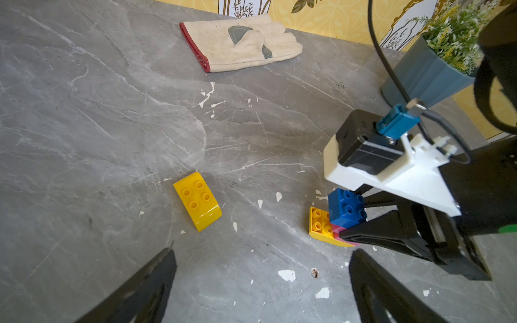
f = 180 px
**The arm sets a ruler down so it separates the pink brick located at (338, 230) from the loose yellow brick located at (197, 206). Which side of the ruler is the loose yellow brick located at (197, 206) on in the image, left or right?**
Left

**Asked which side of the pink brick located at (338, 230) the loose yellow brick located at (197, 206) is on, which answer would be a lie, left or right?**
Right

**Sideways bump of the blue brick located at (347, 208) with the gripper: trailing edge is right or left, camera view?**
Left

